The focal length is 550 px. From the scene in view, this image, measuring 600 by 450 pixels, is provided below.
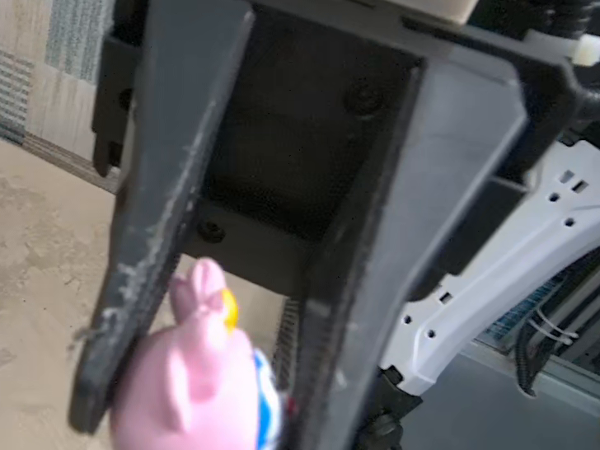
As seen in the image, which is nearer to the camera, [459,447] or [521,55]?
[521,55]

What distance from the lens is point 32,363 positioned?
0.481 m

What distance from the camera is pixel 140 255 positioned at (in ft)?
0.270

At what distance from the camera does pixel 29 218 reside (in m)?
0.624

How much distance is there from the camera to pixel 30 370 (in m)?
0.475

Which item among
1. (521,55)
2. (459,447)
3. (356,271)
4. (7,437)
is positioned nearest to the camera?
(356,271)

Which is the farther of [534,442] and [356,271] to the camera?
[534,442]

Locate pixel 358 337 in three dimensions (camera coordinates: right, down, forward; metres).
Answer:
(0.007, 0.016, 0.088)

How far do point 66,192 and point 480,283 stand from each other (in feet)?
1.624

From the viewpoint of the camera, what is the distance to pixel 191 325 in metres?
0.078

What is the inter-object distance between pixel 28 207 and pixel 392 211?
643 mm

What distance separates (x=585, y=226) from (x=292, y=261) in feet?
1.124

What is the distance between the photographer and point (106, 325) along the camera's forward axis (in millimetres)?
76

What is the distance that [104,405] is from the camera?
0.259ft

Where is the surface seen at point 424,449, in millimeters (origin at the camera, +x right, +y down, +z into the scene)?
(118, 222, 646)

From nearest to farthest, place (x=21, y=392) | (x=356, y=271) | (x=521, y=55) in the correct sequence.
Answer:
(x=356, y=271) → (x=521, y=55) → (x=21, y=392)

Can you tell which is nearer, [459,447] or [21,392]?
[21,392]

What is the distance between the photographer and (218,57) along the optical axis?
0.347 ft

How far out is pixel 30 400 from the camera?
454mm

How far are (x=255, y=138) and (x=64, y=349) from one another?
1.504 ft

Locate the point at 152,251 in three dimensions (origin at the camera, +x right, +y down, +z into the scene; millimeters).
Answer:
(-23, 4, 83)

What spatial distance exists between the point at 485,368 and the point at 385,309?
0.753m
